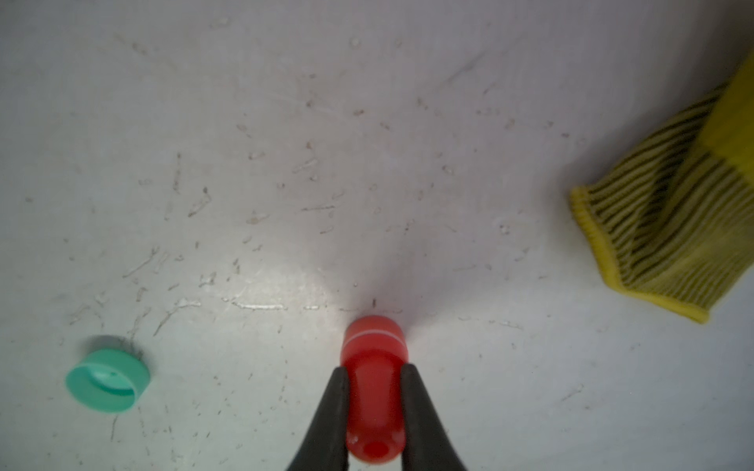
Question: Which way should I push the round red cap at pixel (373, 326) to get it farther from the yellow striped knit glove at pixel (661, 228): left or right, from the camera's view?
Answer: Left.

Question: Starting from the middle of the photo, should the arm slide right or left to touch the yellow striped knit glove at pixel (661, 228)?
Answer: Right.

